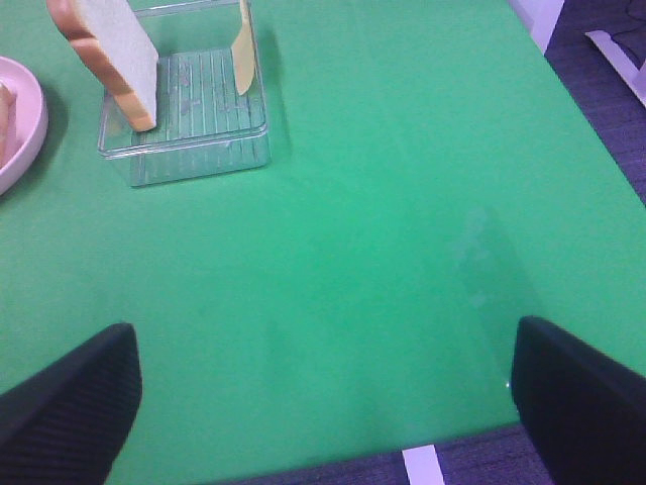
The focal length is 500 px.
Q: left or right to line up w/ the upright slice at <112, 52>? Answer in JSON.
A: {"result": "left"}
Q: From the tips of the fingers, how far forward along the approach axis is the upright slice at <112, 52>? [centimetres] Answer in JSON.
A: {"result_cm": 32.7}
